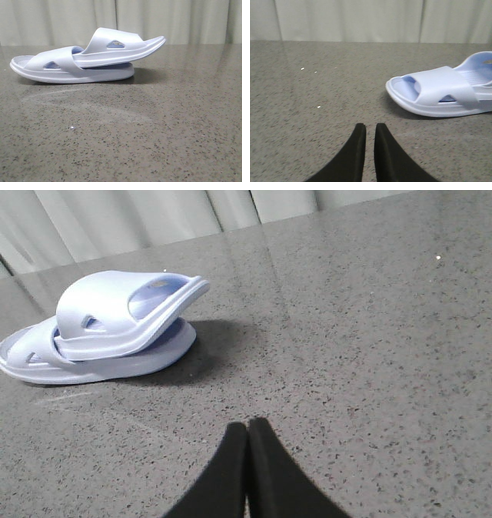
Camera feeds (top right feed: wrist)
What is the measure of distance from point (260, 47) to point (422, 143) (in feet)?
1.56

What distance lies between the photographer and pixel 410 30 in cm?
61.7

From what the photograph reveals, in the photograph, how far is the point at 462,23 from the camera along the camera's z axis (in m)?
0.63

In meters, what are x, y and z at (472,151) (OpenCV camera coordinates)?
(0.137, 0.092, 0.253)

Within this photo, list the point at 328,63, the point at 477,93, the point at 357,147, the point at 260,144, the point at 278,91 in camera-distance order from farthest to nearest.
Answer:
the point at 328,63
the point at 278,91
the point at 477,93
the point at 260,144
the point at 357,147

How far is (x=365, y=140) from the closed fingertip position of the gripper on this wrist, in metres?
0.03

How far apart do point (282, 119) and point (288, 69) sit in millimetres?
164

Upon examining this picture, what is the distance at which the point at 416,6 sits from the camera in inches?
22.83

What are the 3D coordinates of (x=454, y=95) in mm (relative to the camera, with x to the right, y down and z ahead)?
(128, 19, 287)

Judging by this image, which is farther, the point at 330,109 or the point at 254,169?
the point at 330,109

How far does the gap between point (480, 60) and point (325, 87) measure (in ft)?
0.98

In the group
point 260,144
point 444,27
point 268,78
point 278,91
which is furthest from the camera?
point 444,27

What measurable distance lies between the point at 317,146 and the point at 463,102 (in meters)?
0.23

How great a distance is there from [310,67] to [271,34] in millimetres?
233

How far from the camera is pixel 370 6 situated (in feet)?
1.85

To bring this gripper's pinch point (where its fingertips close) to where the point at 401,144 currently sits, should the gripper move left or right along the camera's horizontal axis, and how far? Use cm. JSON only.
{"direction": "right", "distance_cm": 4.2}

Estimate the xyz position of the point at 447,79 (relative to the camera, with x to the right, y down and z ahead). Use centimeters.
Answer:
(12.2, -0.6, 29.7)

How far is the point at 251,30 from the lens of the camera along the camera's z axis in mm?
546

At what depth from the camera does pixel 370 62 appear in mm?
479

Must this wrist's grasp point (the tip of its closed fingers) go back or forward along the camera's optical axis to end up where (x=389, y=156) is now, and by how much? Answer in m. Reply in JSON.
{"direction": "back", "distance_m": 0.038}

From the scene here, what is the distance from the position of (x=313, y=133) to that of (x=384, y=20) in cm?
44.0

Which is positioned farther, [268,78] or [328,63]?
[328,63]

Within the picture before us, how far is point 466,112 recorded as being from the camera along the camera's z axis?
30.8 centimetres

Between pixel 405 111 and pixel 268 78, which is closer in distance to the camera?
pixel 405 111

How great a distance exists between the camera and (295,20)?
0.55 m

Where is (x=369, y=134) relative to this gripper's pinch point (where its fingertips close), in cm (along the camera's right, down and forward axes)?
(-0.2, 3.9, 15.1)

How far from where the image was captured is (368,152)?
9.44 inches
